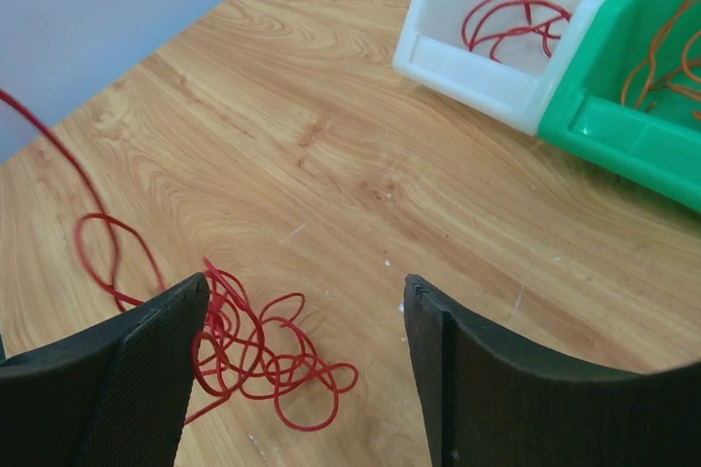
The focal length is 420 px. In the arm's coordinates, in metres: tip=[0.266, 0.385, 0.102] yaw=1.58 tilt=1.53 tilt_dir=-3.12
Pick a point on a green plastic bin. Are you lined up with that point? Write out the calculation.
Green plastic bin: at (658, 148)
Where the gripper would land if lowered vertically: (365, 370)
Gap right in the picture ≈ 0.152 m
Gap up in the picture ≈ 0.070 m
Picture right, in the arm's axes = (cos(yaw), sin(yaw)) = (cos(1.58), sin(1.58)) = (-0.009, 1.000)
Picture up, in the arm's axes = (-sin(yaw), cos(yaw)) = (-1.000, -0.009)
Move = gap right × picture right + gap up × picture up = 0.152 × (-0.009, 1.000) + 0.070 × (-1.000, -0.009) = (-0.071, 0.151) m
Goal = tip + move = (0.266, 0.385) + (-0.071, 0.151) = (0.195, 0.536) m
Length of the move = √((-0.071)² + 0.151²) = 0.167 m
Lined up (within 0.02 m)? 0.167 ≥ 0.02, so no
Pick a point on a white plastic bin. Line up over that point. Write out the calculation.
White plastic bin: at (506, 88)
Where the gripper would land if lowered vertically: (365, 370)
Gap right in the picture ≈ 0.103 m
Gap up in the picture ≈ 0.138 m
Picture right, in the arm's axes = (cos(yaw), sin(yaw)) = (cos(1.58), sin(1.58)) = (-0.009, 1.000)
Picture up, in the arm's axes = (-sin(yaw), cos(yaw)) = (-1.000, -0.009)
Move = gap right × picture right + gap up × picture up = 0.103 × (-0.009, 1.000) + 0.138 × (-1.000, -0.009) = (-0.139, 0.102) m
Goal = tip + move = (0.266, 0.385) + (-0.139, 0.102) = (0.127, 0.487) m
Length of the move = √((-0.139)² + 0.102²) = 0.172 m
Lined up to begin with (within 0.02 m)? 0.172 ≥ 0.02, so no
